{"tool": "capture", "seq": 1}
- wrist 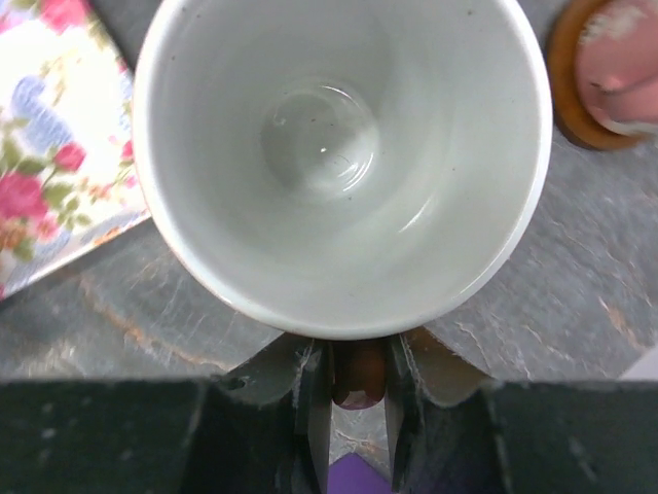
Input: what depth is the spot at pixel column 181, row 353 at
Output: 25.5 centimetres
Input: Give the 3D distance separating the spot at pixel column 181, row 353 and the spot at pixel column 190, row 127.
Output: 18.7 centimetres
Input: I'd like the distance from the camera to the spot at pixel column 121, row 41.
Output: 22.8 centimetres
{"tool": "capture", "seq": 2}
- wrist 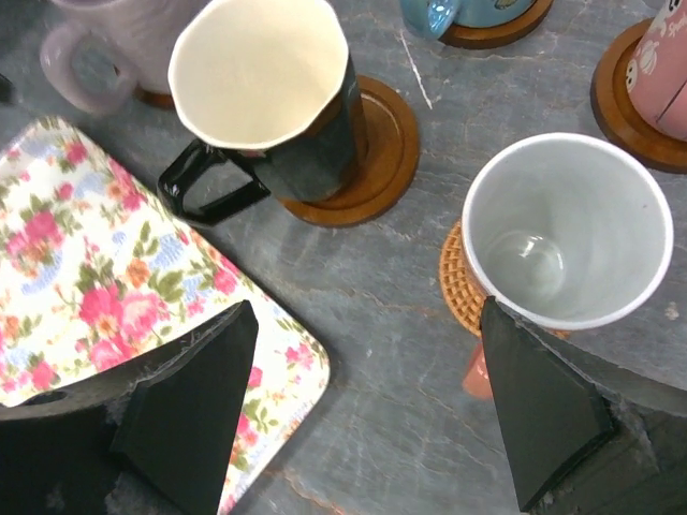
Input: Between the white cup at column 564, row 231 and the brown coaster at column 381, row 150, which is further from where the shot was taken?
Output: the brown coaster
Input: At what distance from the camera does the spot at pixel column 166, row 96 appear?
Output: 35.0 centimetres
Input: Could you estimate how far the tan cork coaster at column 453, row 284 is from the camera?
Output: 28.6 centimetres
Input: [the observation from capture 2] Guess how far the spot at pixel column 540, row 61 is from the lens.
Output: 31.5 centimetres
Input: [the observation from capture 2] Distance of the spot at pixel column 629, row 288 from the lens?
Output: 18.4 centimetres
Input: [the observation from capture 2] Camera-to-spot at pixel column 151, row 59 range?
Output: 30.8 centimetres
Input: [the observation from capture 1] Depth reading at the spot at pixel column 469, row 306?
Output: 29.2 centimetres
